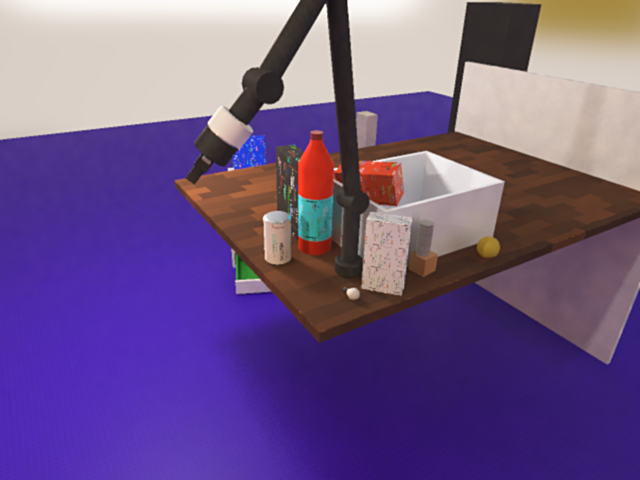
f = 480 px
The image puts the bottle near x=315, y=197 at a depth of 1178 mm.
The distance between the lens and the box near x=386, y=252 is 1057 mm.
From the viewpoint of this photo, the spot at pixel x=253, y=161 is 2479 mm away.
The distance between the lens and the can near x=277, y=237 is 1163 mm.
